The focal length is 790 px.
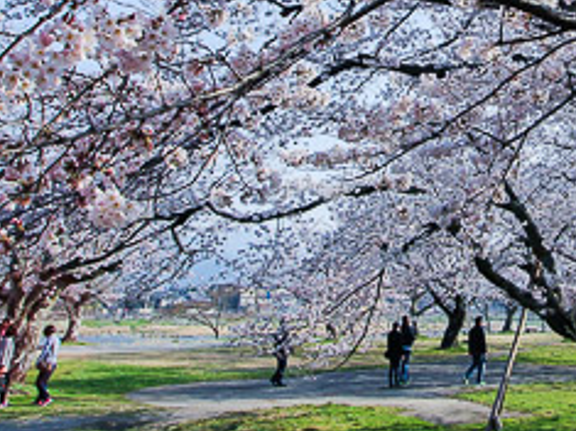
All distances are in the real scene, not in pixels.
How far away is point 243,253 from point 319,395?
506cm

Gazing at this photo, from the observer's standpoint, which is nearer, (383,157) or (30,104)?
(30,104)

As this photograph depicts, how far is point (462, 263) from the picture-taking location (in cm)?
1230

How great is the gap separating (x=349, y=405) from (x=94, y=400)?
18.3 feet

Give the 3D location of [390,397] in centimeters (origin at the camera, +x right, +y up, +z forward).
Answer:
(222, -372, 1695)

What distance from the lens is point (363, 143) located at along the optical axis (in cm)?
642

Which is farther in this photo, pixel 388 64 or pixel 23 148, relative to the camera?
pixel 388 64

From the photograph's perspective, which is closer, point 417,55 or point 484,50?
point 484,50

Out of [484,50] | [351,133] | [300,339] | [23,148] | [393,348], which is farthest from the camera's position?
[393,348]

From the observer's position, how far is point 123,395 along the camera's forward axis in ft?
62.6

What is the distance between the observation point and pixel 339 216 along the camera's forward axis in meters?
16.5

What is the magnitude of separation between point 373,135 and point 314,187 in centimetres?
182

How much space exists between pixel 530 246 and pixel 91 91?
23.3 ft

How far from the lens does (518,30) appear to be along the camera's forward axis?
4620 mm

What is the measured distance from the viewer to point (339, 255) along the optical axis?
1263 cm

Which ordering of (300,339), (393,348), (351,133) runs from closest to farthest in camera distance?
1. (351,133)
2. (300,339)
3. (393,348)

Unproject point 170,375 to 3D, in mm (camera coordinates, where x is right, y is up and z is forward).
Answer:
(-3099, -4404, 24515)

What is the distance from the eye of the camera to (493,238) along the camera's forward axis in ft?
37.4

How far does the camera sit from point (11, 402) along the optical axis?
1760cm

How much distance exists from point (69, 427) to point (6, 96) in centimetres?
1176

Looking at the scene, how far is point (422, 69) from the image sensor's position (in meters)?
6.69

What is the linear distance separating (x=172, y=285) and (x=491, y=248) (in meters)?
4.48

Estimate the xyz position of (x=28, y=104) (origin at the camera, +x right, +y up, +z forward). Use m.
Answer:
(-1.01, 0.46, 3.37)
